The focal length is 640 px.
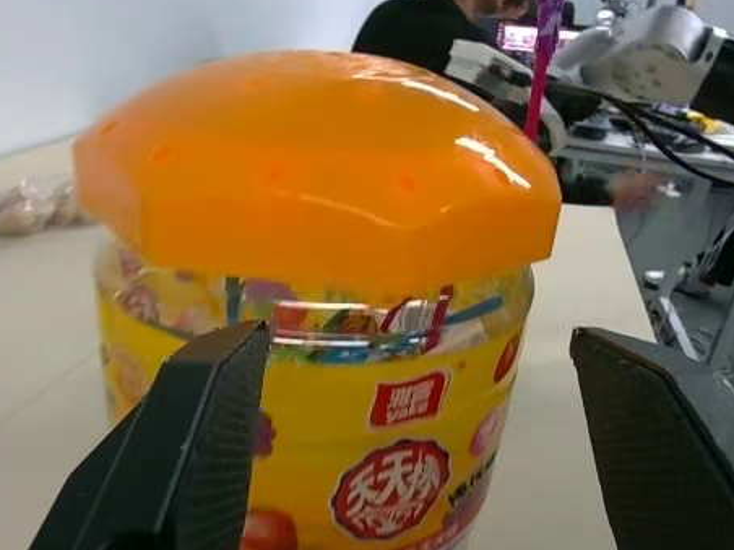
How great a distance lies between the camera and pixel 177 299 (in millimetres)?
149

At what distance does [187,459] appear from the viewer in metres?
0.064

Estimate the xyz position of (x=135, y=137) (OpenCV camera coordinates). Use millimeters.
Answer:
(-55, -33, 154)

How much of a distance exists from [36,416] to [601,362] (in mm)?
329

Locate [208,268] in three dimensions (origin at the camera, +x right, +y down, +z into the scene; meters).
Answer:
(-0.034, -0.001, 0.140)

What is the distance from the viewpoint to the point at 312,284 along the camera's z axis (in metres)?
0.142

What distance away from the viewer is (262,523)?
0.553 ft

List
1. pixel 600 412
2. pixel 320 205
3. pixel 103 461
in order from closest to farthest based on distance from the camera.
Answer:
pixel 103 461 < pixel 600 412 < pixel 320 205

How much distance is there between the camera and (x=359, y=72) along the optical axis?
0.178 metres

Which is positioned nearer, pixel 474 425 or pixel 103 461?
pixel 103 461

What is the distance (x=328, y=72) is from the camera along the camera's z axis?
0.174 m

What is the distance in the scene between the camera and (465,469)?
18.6cm

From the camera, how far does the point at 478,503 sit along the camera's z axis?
0.207 m

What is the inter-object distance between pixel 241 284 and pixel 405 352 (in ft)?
0.139

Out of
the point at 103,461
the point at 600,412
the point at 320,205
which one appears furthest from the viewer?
the point at 320,205

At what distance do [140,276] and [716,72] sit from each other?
40.3 cm

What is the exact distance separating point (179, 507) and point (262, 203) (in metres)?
0.083

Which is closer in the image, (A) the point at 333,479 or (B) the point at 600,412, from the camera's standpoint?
(B) the point at 600,412

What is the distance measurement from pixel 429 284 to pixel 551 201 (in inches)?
1.77

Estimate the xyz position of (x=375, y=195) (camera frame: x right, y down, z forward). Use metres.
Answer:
(0.002, -0.017, 0.138)

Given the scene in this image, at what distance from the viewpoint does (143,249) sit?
0.141 metres

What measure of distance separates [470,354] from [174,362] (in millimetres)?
102

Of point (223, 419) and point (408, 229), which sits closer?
point (223, 419)
